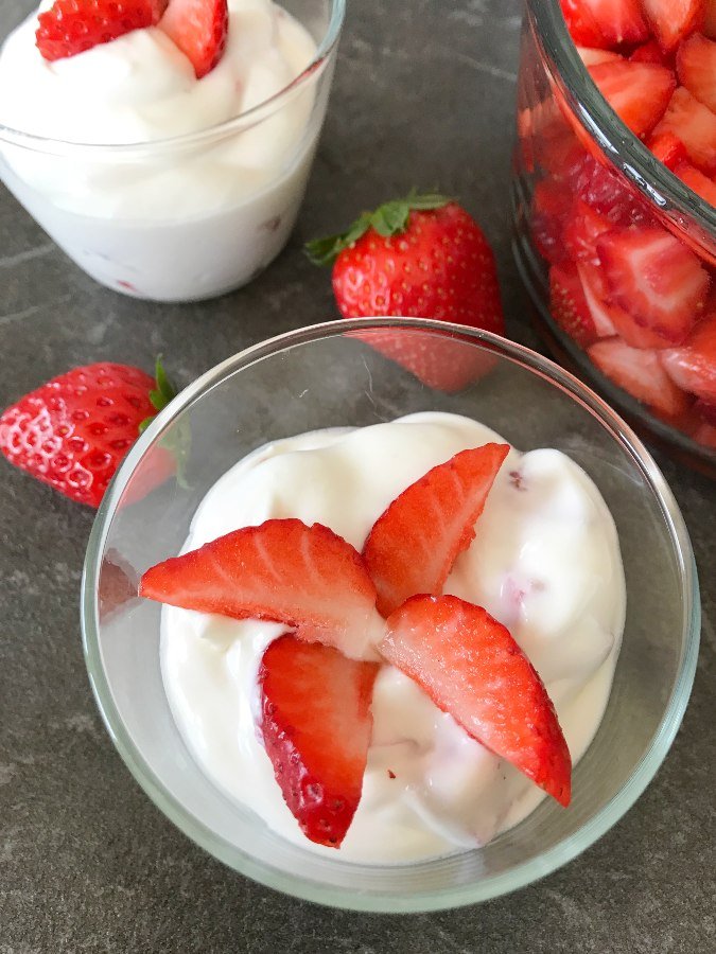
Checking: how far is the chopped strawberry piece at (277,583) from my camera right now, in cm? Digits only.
21.7
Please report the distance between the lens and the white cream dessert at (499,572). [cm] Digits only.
22.7
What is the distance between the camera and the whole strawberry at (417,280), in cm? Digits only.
26.7
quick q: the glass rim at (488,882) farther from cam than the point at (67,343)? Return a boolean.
false
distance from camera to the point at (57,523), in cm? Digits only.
27.1
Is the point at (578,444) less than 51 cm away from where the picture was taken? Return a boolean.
true
